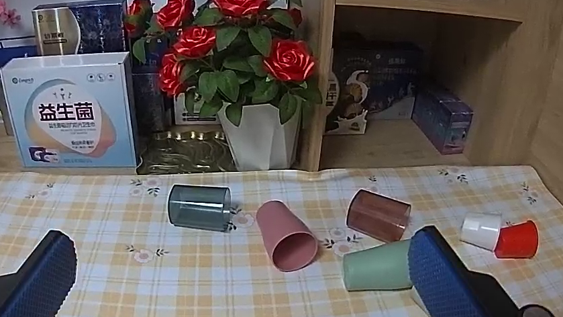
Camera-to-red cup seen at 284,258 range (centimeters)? 56.5
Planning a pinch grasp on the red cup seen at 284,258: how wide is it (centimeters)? 6.1
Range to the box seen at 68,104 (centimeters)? 75.5
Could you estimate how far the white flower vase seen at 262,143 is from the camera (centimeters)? 73.2
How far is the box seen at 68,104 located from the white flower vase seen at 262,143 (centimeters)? 37.9
